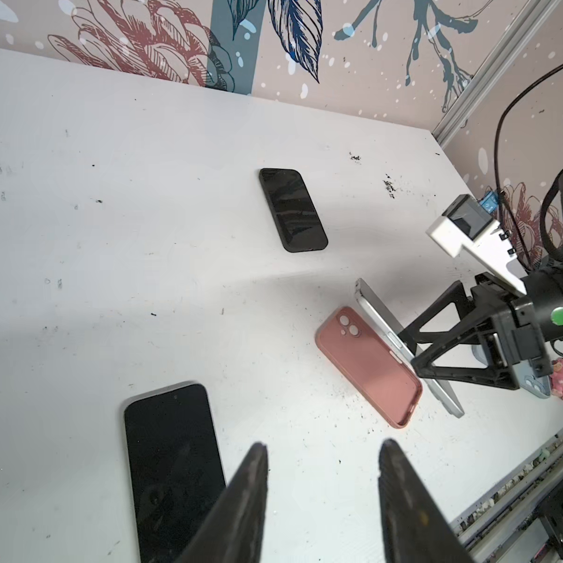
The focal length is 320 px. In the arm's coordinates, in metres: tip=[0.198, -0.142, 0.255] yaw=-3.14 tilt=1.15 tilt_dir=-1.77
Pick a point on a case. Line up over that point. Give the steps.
Case: at (372, 371)
Going straight down, the gripper lands at: (204, 504)
Error right in the image ≈ 0.181 m
Error up in the image ≈ 0.137 m
Image right, in the arm's axes = (cos(yaw), sin(yaw)) = (cos(-3.14), sin(-3.14)) = (-1.000, -0.002)
Image up, in the arm's axes = (-sin(yaw), cos(yaw)) = (0.002, -1.000)
Move = error right · image right + error up · image up = 0.181 · (-1.000, -0.002) + 0.137 · (0.002, -1.000) = (-0.181, -0.137) m
New position = tip + move = (0.198, -0.142) + (-0.181, -0.137) = (0.017, -0.279) m
Distance to move = √((-0.181)² + (-0.137)²) = 0.227 m
Lined up before moving (within 0.02 m)? 0.227 ≥ 0.02, so no
